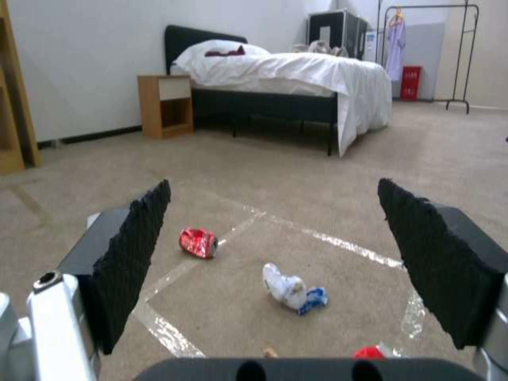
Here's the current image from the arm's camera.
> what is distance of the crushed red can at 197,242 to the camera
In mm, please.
Its depth is about 899 millimetres.
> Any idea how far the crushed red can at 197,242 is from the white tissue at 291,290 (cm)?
37.4 centimetres or so.
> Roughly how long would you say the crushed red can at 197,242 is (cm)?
Estimated 13.9 centimetres.
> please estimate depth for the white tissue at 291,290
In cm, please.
Its depth is about 68.0 centimetres.
